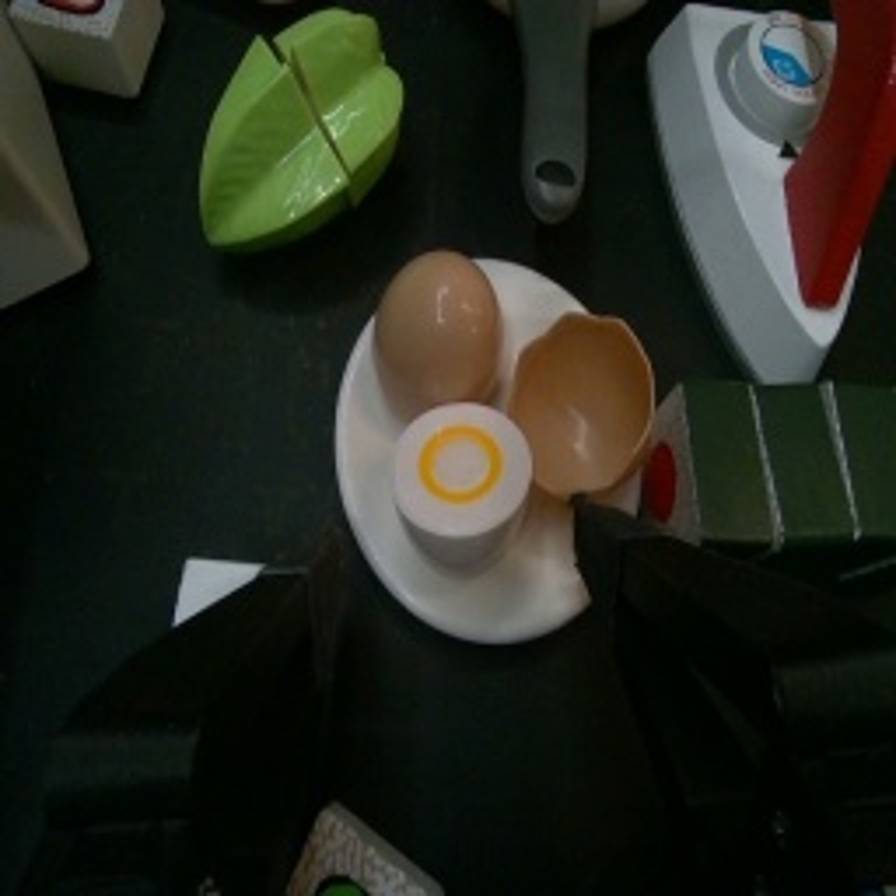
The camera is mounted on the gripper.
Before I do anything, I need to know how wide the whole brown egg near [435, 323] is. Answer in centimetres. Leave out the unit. 3.7
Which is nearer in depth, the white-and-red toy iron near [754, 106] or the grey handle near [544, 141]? grey handle
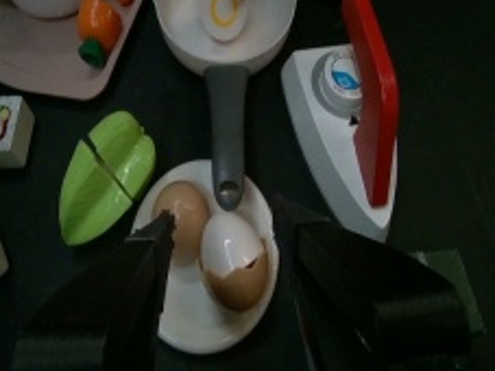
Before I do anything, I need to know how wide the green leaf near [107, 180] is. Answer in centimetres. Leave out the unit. 5.0
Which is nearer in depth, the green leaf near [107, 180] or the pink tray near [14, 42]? green leaf
